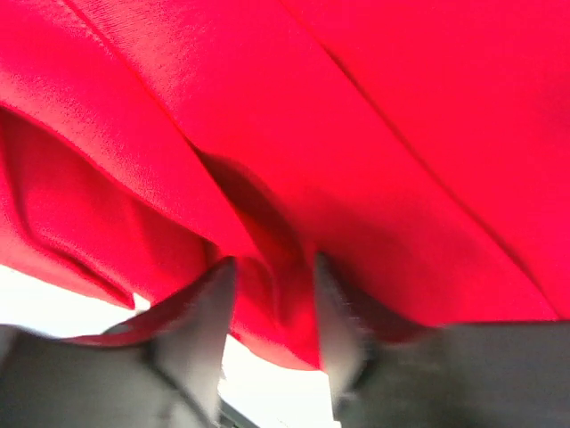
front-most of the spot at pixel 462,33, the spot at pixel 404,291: spot at pixel 462,33
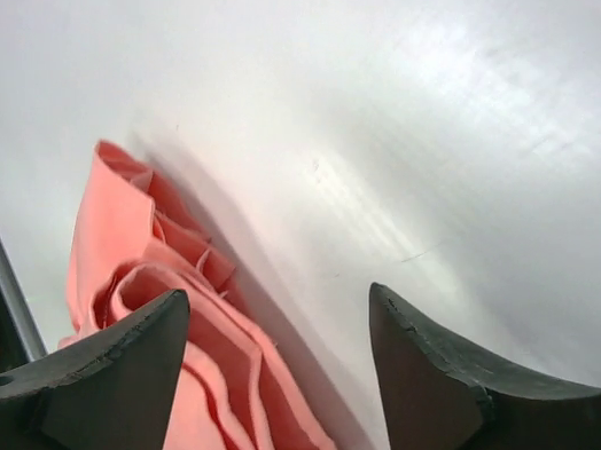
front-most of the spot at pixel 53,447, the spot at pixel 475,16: spot at pixel 53,447
